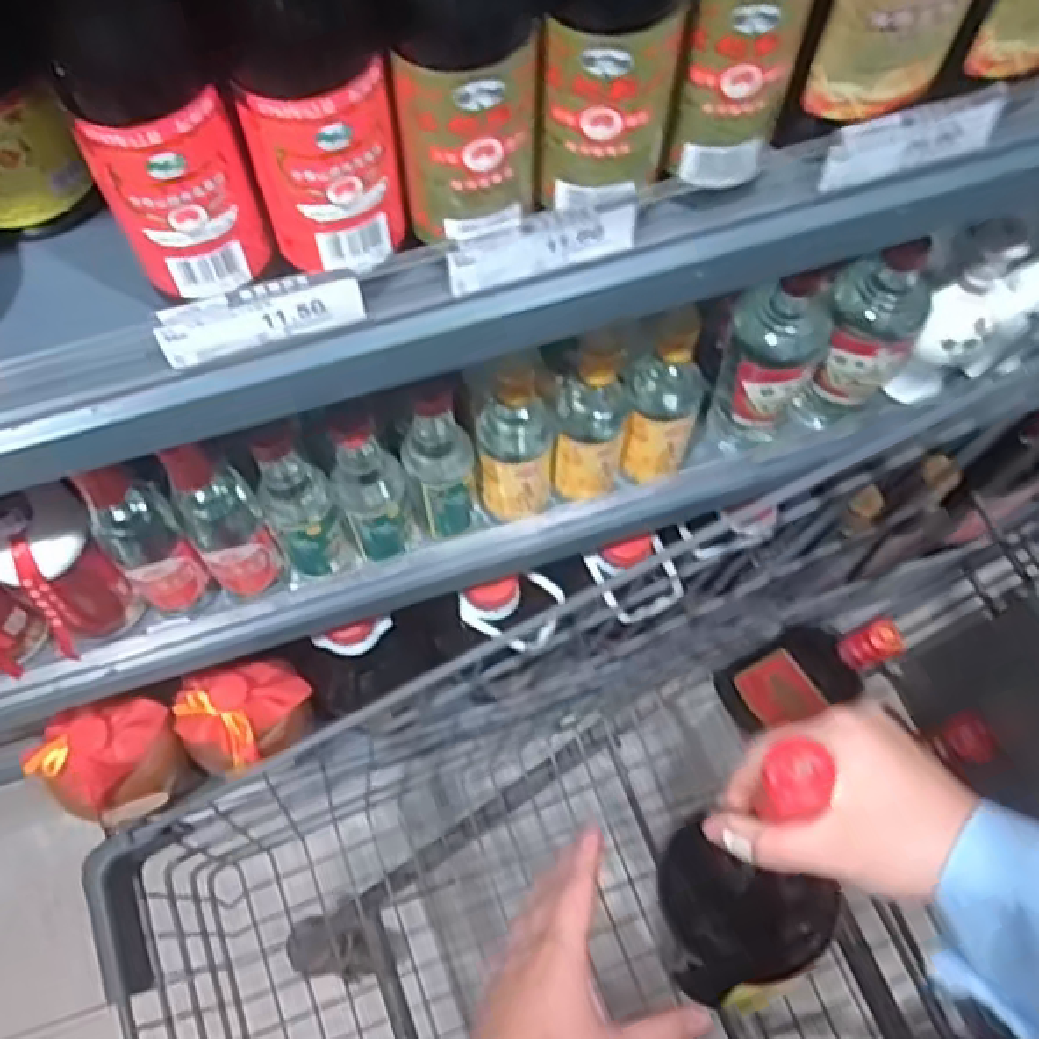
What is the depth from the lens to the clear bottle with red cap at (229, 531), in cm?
72.4
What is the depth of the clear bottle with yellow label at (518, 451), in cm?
76.1
